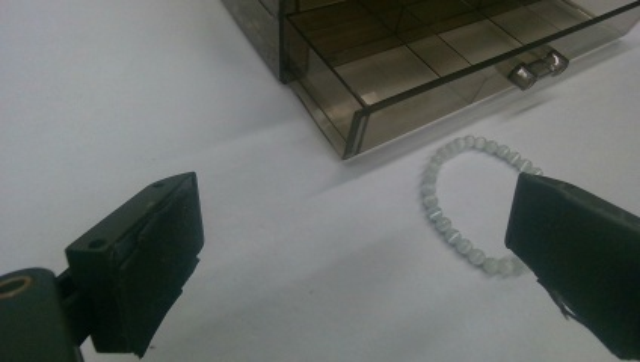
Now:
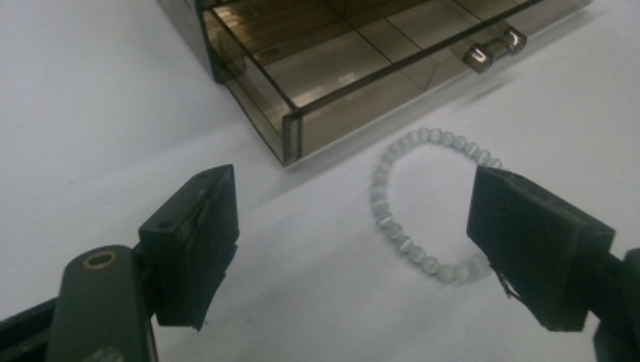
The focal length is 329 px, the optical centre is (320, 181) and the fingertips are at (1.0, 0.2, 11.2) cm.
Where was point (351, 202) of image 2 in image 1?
[402, 196]
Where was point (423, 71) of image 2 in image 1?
[471, 85]
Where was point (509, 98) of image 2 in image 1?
[549, 115]
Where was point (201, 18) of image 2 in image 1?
[281, 23]
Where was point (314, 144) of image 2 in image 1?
[371, 142]
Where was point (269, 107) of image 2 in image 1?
[328, 107]
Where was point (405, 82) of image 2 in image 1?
[451, 94]
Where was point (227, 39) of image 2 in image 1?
[297, 44]
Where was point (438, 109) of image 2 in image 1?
[482, 120]
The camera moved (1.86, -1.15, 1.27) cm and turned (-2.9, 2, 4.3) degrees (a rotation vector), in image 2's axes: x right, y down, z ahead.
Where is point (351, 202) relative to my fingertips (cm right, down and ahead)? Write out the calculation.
Match in image 1: (402, 196)
Lens distortion: small
Without the rotation = (402, 196) rotated by (2.9, -2, -4.3) degrees = (390, 174)
Shift in x = 390 - 351 = 39 px
Pixels from centre = 390 - 320 = 70 px
Depth = (focal length * move right - pixels from centre * move ahead) / shift = (329 * 1.86 - 70 * 1.27) / 39 = (611.94 - 88.9) / 39 = 523.04 / 39 = 13.4 cm
Right of the camera = (x - centre x) * depth / focal length = (351 - 320) * 13.4 / 329 = 1.3 cm
Down from the camera = (y - centre y) * depth / focal length = (202 - 181) * 13.4 / 329 = 0.9 cm
From the fingertips = (right, down, depth) - fingertips = (1.3, 0.9, 13.4) - (1.0, 0.2, 11.2) = (0.3, 0.7, 2.2) cm
If I closed now, would that point be between the fingertips? no
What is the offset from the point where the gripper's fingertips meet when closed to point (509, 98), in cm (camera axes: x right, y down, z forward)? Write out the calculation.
Match in image 1: (549, 115)
Lens distortion: small
Without the rotation = (549, 115) rotated by (2.9, -2, -4.3) degrees = (529, 83)
Shift in x = 529 - 509 = 20 px
Pixels from centre = 529 - 320 = 209 px
Depth = (focal length * move right - pixels from centre * move ahead) / shift = (329 * 1.86 - 209 * 1.27) / 20 = (611.94 - 265.43) / 20 = 346.51 / 20 = 17.3 cm
Right of the camera = (x - centre x) * depth / focal length = (509 - 320) * 17.3 / 329 = 9.9 cm
Down from the camera = (y - centre y) * depth / focal length = (98 - 181) * 17.3 / 329 = -4.4 cm
From the fingertips = (right, down, depth) - fingertips = (9.9, -4.4, 17.3) - (1.0, 0.2, 11.2) = (8.9, -4.6, 6.1) cm
If I closed now, would that point be between the fingertips? no
